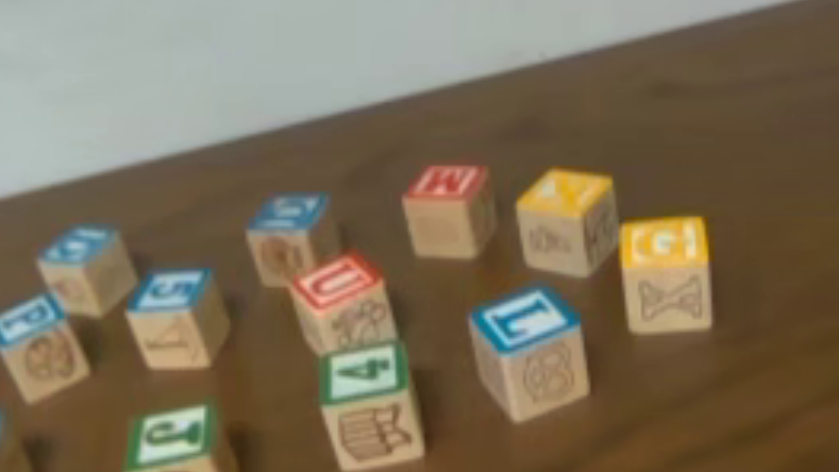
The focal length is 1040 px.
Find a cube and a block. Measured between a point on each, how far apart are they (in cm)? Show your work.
Cube: at (368, 377), depth ≈ 34.9 cm
Block: at (524, 326), depth ≈ 35.1 cm
Difference in the image plane ≈ 5.6 cm
Depth difference = 35.1 - 34.9 = 0.2 cm
Distance = √(difference in the image plane² + depth difference²) = √(5.6² + 0.2²) = 5.6 cm
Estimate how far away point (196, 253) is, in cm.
51.2
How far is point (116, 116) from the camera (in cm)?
60.2
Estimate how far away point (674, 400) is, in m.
0.349
